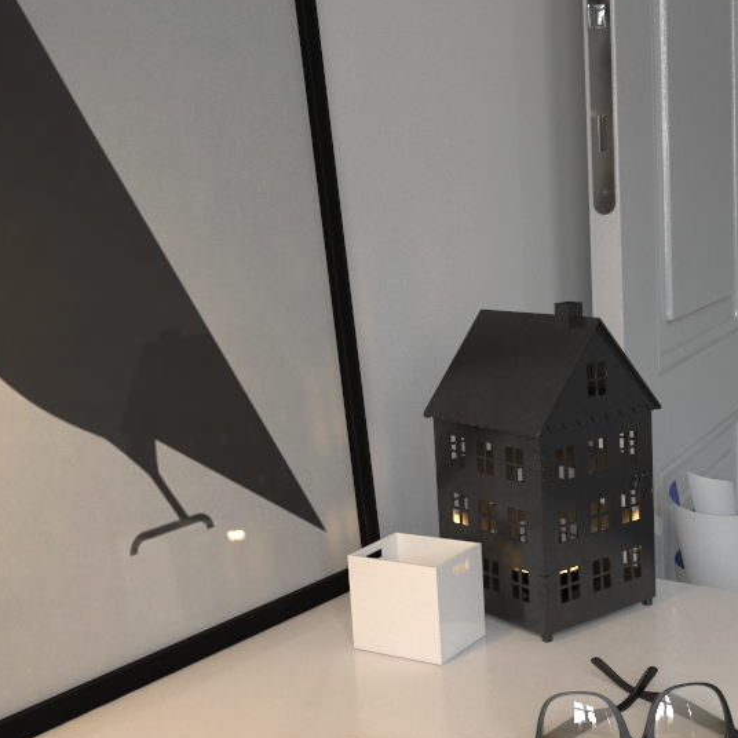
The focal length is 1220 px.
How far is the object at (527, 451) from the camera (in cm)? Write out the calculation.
Edge pixels: (544, 313), (544, 640)
Physical span ≈ 26.0 cm
Span in the image = 640 − 313 = 327 px
Distance from the camera = focal length × physical span / span in the image = 1220 × 26.0 / 327 = 97.0 cm
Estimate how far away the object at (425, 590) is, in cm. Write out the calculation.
Edge pixels: (350, 598), (484, 598)
Physical span ≈ 10.1 cm
Span in the image = 484 − 350 = 134 px
Distance from the camera = focal length × physical span / span in the image = 1220 × 10.1 / 134 = 92.0 cm
